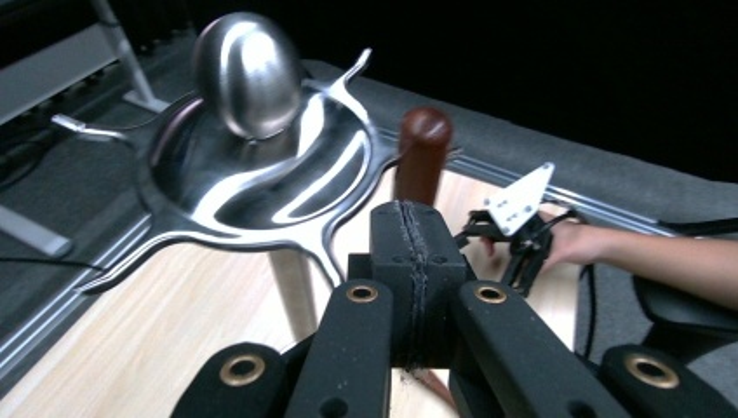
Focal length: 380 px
Query: What's the depth to the spot at [98, 260]?
1: 51.2 inches
2: 235.3 inches
3: 141.5 inches
4: 85.1 inches
Result: 1
Query: distance the spot at [667, 134] and the spot at [695, 269]
1: 23.4 inches
2: 86.4 inches
3: 44.9 inches
4: 166.0 inches
Result: 3
Query: Less than 50 inches from the camera: is that where the spot at [150, 63] is?
1: Yes
2: No
Result: 2
Query: The spot at [98, 260] and the spot at [507, 309]: distance?
1: 164.2 inches
2: 62.0 inches
3: 100.8 inches
Result: 2
